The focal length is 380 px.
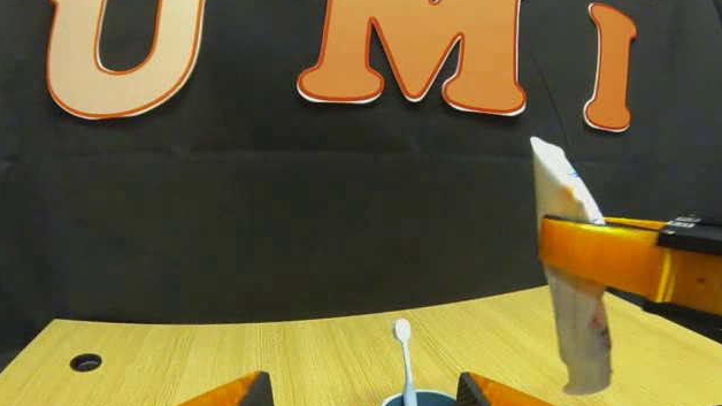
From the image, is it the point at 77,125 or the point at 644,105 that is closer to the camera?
the point at 77,125

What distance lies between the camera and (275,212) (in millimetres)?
488

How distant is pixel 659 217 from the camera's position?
57.7cm

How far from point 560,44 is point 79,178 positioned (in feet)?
2.659

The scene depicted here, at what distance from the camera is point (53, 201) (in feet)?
1.323

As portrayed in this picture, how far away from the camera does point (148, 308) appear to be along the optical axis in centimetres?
47.9

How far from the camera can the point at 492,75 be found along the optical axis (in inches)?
20.17

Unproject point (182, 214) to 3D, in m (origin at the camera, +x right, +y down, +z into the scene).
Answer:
(-0.243, 0.016, 0.459)

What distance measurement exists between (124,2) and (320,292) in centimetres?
57.2

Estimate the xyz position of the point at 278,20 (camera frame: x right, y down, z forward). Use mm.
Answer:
(-109, -277, 427)

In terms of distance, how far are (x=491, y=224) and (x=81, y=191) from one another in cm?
63.4

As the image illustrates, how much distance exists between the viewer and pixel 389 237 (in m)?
0.536

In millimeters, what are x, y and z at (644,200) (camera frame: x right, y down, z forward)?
(576, -13, 589)

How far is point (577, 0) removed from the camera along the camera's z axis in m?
0.526

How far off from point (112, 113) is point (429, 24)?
462 mm

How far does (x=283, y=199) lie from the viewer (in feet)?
1.595

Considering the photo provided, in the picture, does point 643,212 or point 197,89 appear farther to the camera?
point 643,212

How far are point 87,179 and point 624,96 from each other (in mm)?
956

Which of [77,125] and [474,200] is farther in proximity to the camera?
[474,200]

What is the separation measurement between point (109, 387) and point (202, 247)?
0.870 feet

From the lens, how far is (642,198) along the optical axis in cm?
59.0
